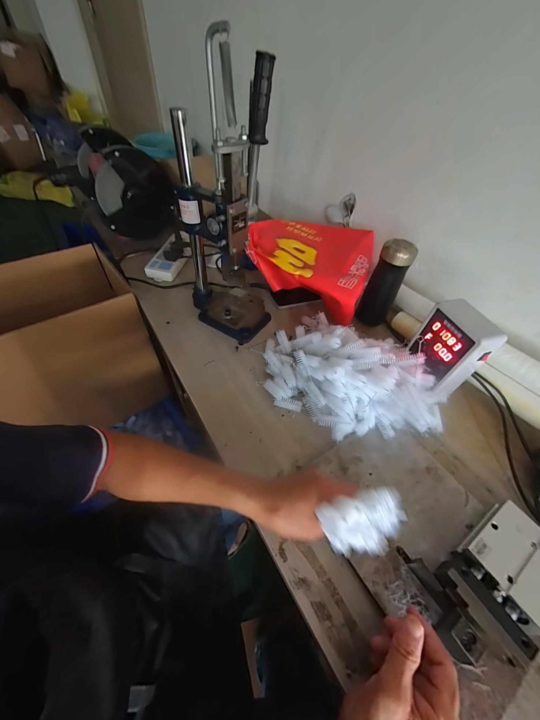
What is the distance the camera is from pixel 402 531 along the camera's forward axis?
0.393 m

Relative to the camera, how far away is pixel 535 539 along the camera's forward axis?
36.3 cm

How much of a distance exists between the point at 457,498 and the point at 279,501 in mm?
306

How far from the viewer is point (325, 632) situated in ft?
1.063

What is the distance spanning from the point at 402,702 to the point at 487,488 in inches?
13.42

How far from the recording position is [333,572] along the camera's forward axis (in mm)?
363

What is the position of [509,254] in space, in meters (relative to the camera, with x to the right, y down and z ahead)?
(0.472, -0.208, 0.535)

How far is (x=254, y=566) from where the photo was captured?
887 millimetres

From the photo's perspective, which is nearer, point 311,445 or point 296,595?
point 296,595

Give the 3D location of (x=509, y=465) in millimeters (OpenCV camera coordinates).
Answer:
(427, 187, 483)

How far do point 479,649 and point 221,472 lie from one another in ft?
1.096

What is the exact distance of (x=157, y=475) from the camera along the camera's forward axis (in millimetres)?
355

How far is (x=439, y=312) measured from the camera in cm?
48.5

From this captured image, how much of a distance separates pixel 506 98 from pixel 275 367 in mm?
631

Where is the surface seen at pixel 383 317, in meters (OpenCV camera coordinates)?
(0.288, -0.109, 0.690)

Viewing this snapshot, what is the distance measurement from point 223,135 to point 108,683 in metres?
0.652

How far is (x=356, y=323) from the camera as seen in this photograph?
0.727 m

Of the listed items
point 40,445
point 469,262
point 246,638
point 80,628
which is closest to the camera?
point 80,628

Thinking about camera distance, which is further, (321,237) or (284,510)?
(321,237)

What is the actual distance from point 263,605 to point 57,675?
0.826m

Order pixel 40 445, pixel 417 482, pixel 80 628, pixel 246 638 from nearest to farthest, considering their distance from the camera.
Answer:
pixel 80 628 → pixel 40 445 → pixel 417 482 → pixel 246 638

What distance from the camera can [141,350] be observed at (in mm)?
804

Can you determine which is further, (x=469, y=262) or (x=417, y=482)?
(x=469, y=262)
